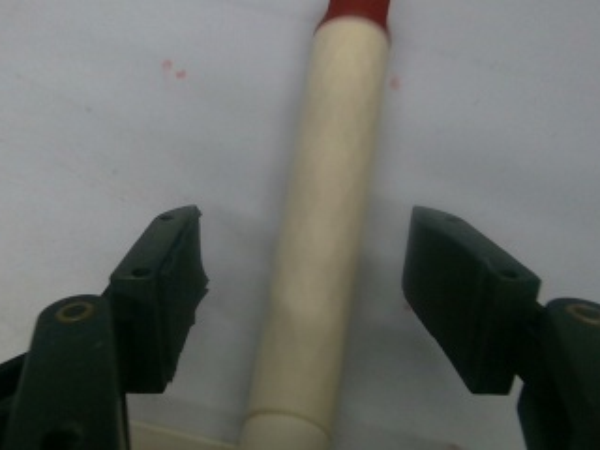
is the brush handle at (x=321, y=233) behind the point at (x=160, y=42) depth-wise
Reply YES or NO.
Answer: NO
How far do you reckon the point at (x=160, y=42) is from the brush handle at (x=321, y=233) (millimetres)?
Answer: roughly 103 mm
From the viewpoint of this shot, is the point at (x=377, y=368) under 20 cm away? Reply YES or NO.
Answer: YES
